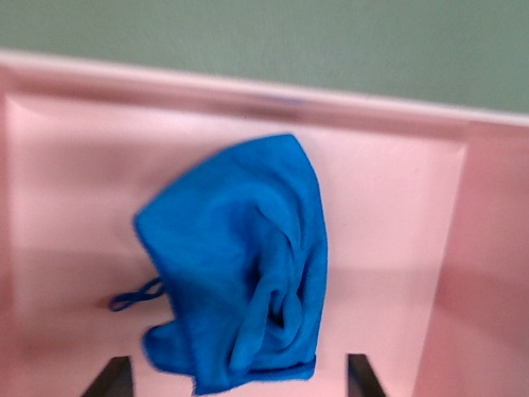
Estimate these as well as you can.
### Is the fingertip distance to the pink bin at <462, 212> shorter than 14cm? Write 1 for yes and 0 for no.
0

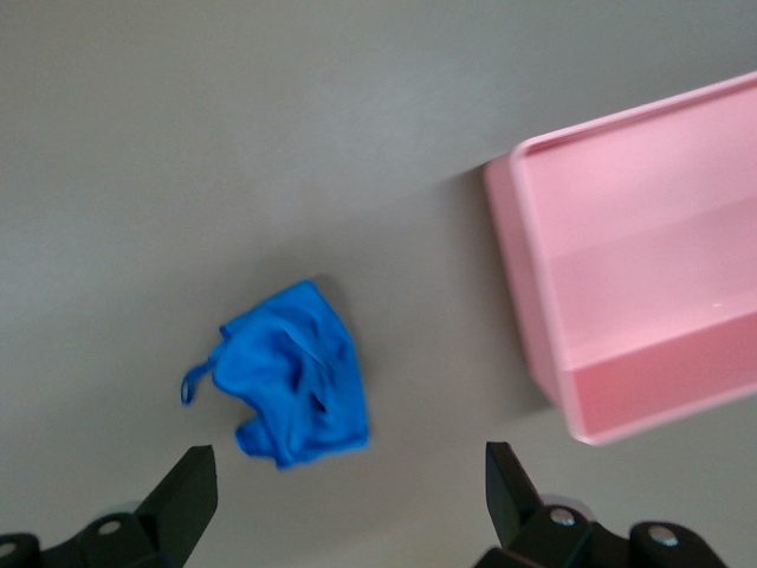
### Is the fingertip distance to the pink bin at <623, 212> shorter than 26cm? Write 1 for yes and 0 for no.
0

